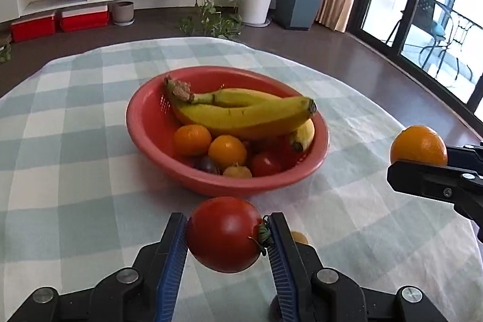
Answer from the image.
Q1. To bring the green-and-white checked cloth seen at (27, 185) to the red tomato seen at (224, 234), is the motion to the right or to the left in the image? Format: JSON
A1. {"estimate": "right"}

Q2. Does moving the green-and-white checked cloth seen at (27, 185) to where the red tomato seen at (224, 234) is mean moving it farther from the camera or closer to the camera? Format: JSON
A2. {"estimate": "closer"}

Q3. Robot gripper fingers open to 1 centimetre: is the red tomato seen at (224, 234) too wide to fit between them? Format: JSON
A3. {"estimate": true}

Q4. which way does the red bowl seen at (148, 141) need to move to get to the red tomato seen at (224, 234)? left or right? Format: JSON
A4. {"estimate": "right"}

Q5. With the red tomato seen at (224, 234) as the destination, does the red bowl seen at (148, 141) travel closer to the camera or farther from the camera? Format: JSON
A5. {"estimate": "closer"}

